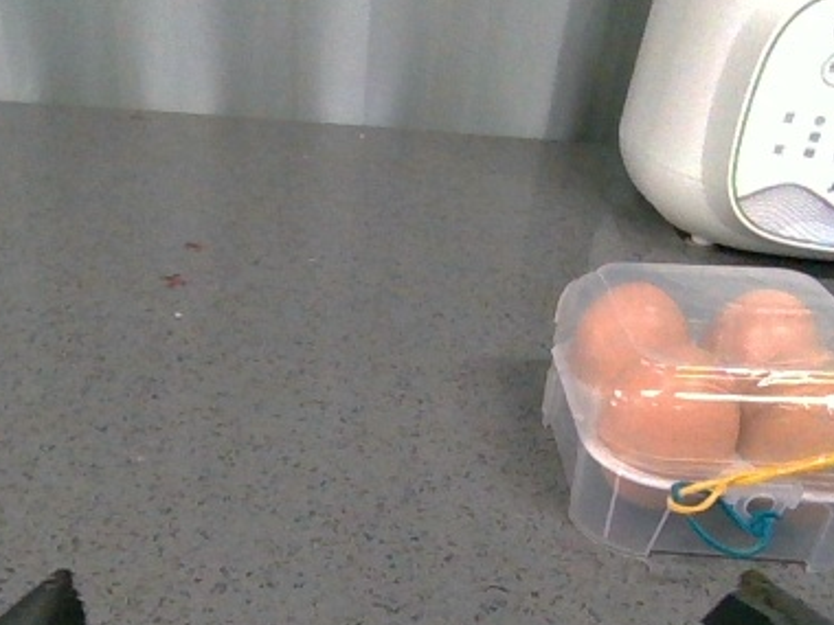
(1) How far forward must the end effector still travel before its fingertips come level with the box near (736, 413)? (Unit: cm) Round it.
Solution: 15
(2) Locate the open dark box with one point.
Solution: Can't see any open dark box
